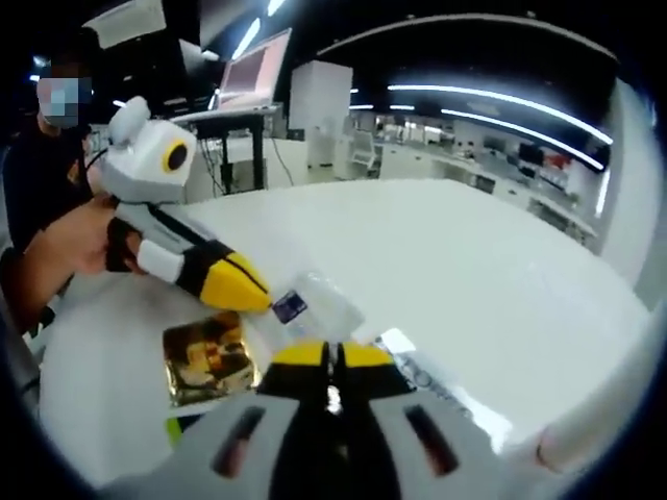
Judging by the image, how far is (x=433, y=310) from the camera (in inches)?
7.15

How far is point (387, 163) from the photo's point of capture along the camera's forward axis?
2683 mm

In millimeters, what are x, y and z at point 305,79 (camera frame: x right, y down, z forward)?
(-540, -3371, 3433)

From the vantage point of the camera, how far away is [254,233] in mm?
276

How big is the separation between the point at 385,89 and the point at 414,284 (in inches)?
227.69

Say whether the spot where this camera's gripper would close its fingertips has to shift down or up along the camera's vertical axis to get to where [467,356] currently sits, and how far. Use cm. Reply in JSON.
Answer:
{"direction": "down", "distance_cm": 3.2}

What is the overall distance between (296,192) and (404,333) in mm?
366

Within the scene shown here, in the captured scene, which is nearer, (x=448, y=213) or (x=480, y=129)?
(x=448, y=213)

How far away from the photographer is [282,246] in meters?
0.256

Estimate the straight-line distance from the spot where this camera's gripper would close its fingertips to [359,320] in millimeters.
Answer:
20

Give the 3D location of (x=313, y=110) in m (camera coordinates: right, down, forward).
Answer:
(-0.385, -2.684, 3.700)

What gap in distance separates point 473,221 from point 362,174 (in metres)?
3.113

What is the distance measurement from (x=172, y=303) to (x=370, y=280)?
0.191m

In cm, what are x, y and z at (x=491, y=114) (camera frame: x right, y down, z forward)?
(338.4, -285.1, 309.2)

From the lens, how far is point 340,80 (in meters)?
3.594

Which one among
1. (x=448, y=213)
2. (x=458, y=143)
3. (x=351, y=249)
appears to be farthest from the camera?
(x=458, y=143)

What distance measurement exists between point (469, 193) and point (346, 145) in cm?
301.6

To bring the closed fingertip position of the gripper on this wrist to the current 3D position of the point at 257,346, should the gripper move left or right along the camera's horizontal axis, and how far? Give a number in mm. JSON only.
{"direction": "left", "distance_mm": 63}

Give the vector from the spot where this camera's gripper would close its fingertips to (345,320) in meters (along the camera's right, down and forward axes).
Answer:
(-0.003, -0.006, 0.016)

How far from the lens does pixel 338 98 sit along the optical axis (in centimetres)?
376.4

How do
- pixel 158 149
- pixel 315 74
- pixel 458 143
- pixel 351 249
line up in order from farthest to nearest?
pixel 458 143 > pixel 315 74 > pixel 351 249 > pixel 158 149

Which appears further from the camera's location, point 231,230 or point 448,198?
point 448,198

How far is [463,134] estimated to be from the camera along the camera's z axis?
3848mm

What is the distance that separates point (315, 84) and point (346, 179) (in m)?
2.152

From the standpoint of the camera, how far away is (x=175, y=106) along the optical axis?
135.88 inches

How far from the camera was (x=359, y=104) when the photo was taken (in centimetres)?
471.4

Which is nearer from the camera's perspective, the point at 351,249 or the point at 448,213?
the point at 351,249
